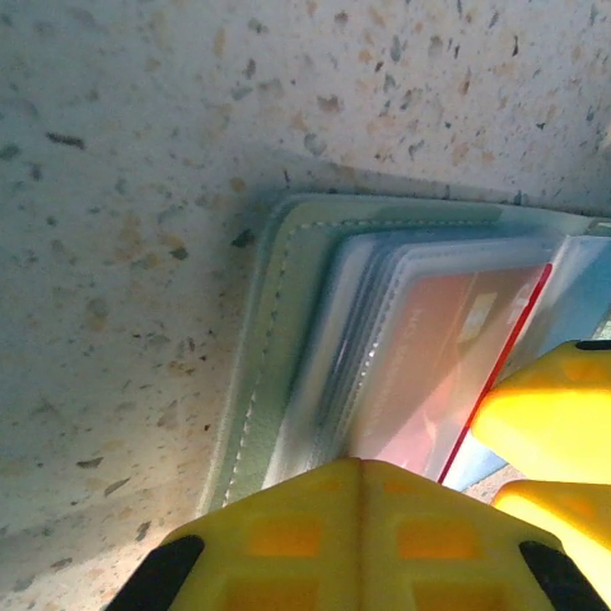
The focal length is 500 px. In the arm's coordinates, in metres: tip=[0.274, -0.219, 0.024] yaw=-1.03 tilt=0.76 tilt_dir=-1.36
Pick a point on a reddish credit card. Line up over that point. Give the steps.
Reddish credit card: pixel (456, 321)
Where the gripper would land: (310, 436)
Error right in the image ≈ 0.026 m
Error up in the image ≈ 0.025 m
Image right, in the arm's axes = (cos(yaw), sin(yaw)) = (cos(-1.03), sin(-1.03)) = (0.515, -0.857)
Image up, in the arm's axes = (-sin(yaw), cos(yaw)) = (0.857, 0.515)
Move = error right × image right + error up × image up = 0.026 × (0.515, -0.857) + 0.025 × (0.857, 0.515) = (0.035, -0.009) m
New position = tip + move = (0.274, -0.219) + (0.035, -0.009) = (0.309, -0.228) m
Length of the move = √(0.035² + (-0.009)²) = 0.036 m
Lined up already (within 0.02 m)? 0.036 ≥ 0.02, so no
